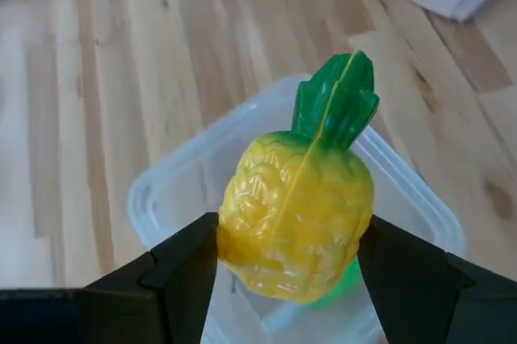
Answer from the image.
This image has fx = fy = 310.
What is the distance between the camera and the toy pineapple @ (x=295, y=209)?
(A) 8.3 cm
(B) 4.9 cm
(A)
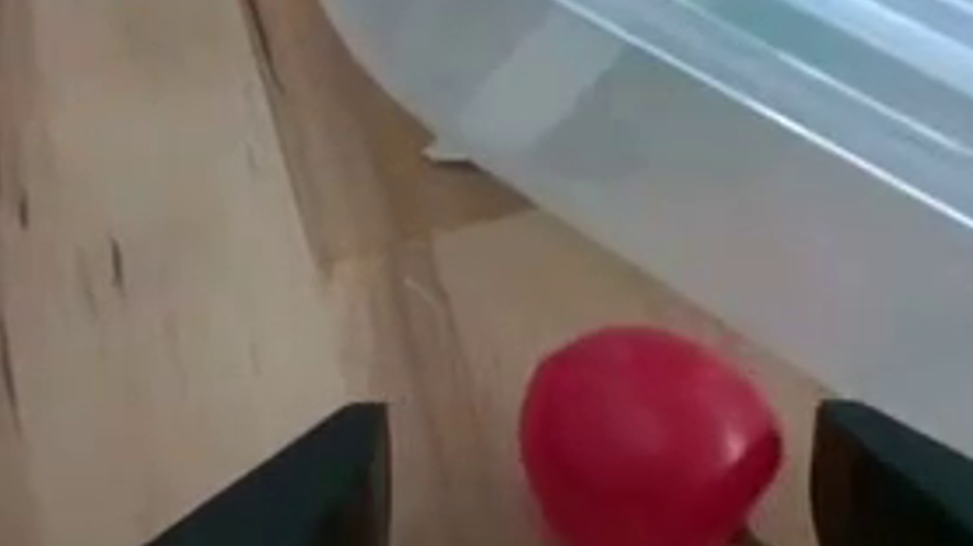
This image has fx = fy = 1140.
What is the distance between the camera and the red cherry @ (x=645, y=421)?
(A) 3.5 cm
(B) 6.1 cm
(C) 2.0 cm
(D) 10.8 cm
(D)
